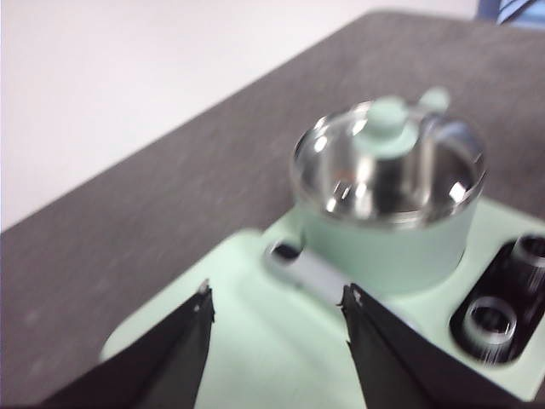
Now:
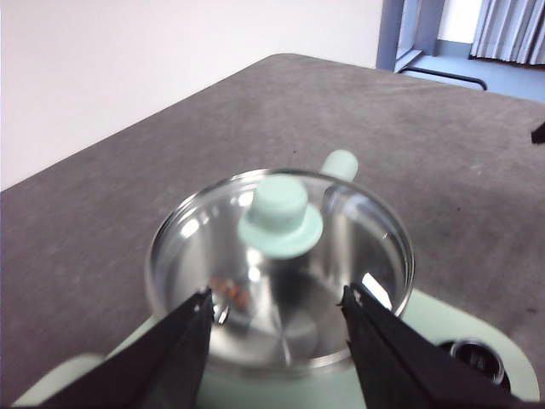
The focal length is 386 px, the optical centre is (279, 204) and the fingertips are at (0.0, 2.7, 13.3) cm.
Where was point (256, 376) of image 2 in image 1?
[365, 225]
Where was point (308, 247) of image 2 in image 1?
[404, 151]
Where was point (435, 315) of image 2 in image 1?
[505, 222]
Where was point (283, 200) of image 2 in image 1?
[389, 116]
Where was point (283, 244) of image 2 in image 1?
[387, 148]
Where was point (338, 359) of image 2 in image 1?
[420, 217]
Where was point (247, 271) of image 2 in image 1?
[357, 187]
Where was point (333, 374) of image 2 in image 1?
[415, 230]
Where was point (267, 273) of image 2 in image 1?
[371, 188]
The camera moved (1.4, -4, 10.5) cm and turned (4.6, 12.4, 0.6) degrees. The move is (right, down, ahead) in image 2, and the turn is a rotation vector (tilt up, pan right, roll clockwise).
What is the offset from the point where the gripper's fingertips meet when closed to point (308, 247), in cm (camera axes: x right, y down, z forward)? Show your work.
In image 1: (404, 151)
Lens distortion: small
With the camera's turn undone = (404, 151) rotated by (-4.6, -12.4, -0.6) degrees = (315, 183)
Parallax in y = 183 − 247 = -64 px
Pixels from centre = 183 − 204 = -21 px
Depth = (focal length × move down − pixels from centre × move ahead) ÷ parallax = (386 × (-4) − (-21) × 10.5) ÷ (-64) = (-1544 − (-220.5)) ÷ (-64) = -1323.5 ÷ (-64) = 20.7 cm
Right of the camera = (x − centre x) × depth ÷ focal length = (308 − 279) × 20.7 ÷ 386 = 1.6 cm
Down from the camera = (y − centre y) × depth ÷ focal length = (247 − 204) × 20.7 ÷ 386 = 2.3 cm
From the fingertips = (right, down, depth) − fingertips = (1.6, 2.3, 20.7) − (0.0, 2.7, 13.3) = (1.6, -0.4, 7.4) cm
If I closed now, would that point be between the fingertips? no
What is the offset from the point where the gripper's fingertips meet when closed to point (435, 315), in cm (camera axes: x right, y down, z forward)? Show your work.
In image 1: (505, 222)
Lens distortion: small
With the camera's turn undone = (505, 222) rotated by (-4.6, -12.4, -0.6) degrees = (405, 248)
Parallax in y = 248 − 315 = -67 px
Pixels from centre = 248 − 204 = 44 px
Depth = (focal length × move down − pixels from centre × move ahead) ÷ parallax = (386 × (-4) − 44 × 10.5) ÷ (-67) = (-1544 − 462) ÷ (-67) = -2006 ÷ (-67) = 29.9 cm
Right of the camera = (x − centre x) × depth ÷ focal length = (435 − 279) × 29.9 ÷ 386 = 12.1 cm
Down from the camera = (y − centre y) × depth ÷ focal length = (315 − 204) × 29.9 ÷ 386 = 8.6 cm
From the fingertips = (right, down, depth) − fingertips = (12.1, 8.6, 29.9) − (0.0, 2.7, 13.3) = (12.1, 5.9, 16.6) cm
If I closed now, would that point be between the fingertips? no
